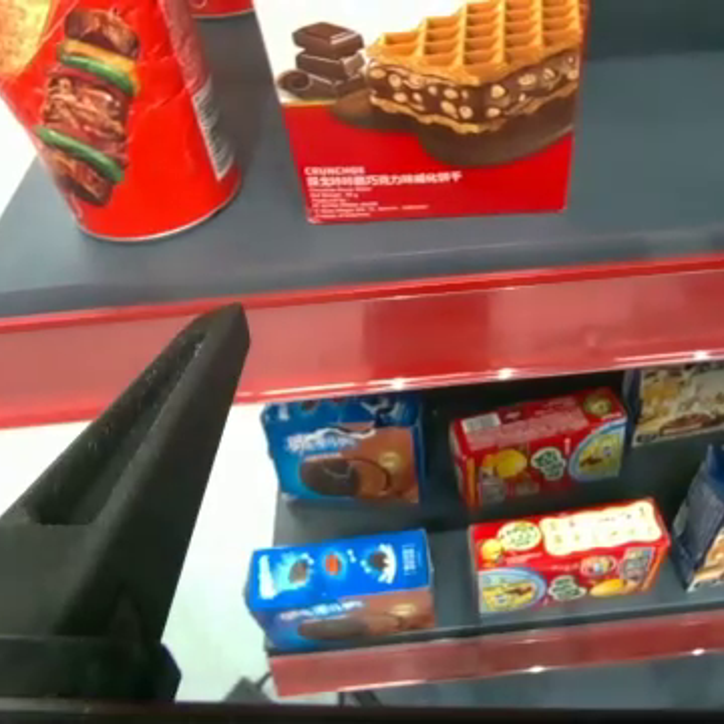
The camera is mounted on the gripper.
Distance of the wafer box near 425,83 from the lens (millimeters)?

roughly 201 millimeters

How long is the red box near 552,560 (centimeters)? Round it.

roughly 14 centimeters

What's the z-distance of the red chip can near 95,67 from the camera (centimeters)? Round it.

roughly 20 centimeters

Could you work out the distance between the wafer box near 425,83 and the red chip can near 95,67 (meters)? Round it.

roughly 0.10 meters

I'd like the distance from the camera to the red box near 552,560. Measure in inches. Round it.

roughly 19 inches

